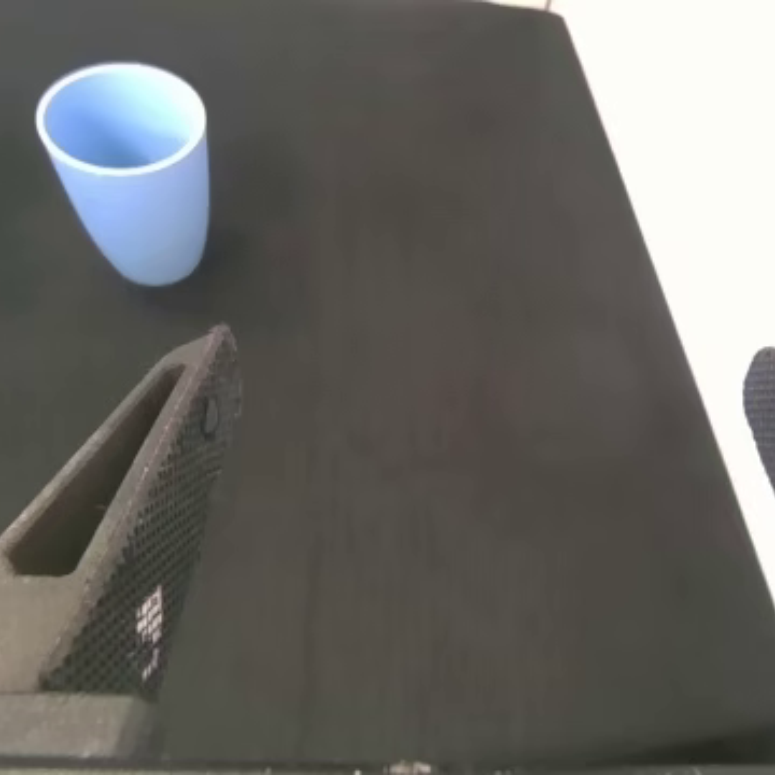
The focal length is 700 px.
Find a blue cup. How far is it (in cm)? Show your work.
Pixel: (119, 110)
Edge pixels: (72, 201), (205, 139)
Span in the image = √((205 − 72)² + (201 − 139)²) = 147 px
Real span ≈ 7.3 cm
Distance from the camera = focal length × real span / span in the image = 700 × 7.3 / 147 = 34.8 cm
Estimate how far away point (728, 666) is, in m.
0.37
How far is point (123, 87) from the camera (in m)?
0.36
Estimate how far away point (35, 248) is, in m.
0.42
